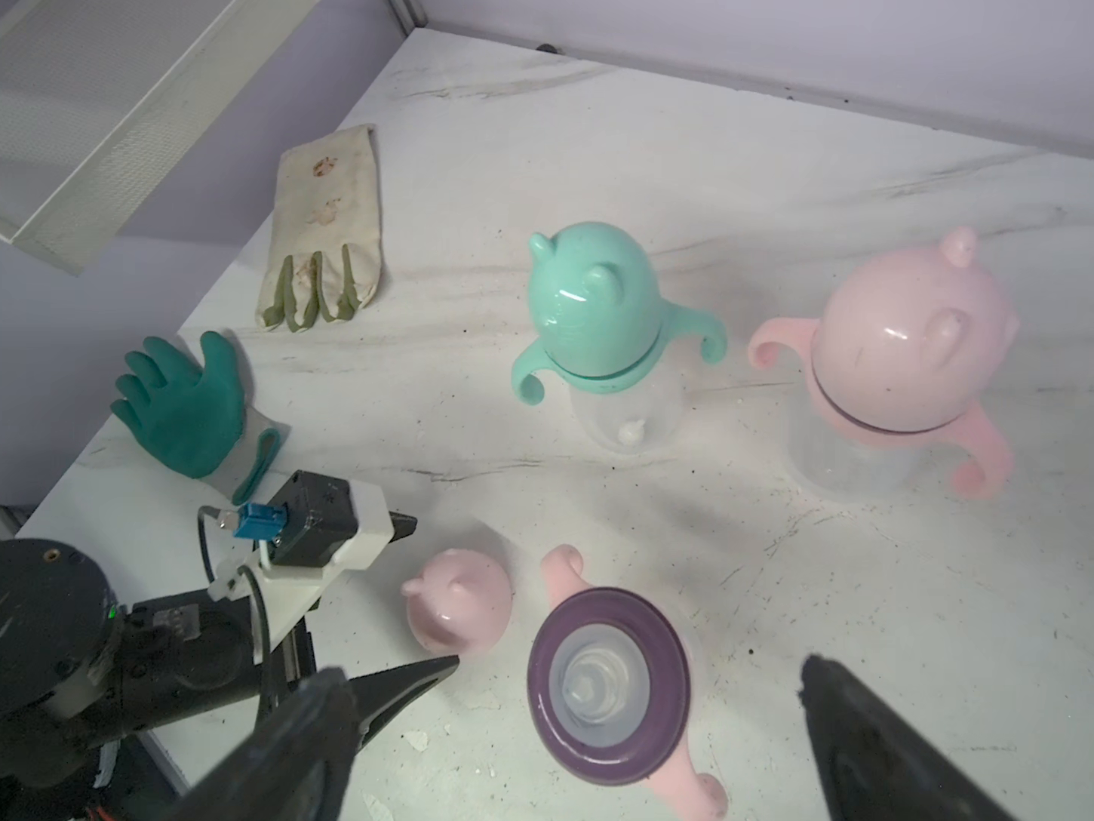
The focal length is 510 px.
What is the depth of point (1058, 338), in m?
0.34
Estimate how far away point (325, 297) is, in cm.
50.7
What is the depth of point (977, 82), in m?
0.41
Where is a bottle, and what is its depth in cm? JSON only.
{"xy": [606, 706], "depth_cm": 18.9}
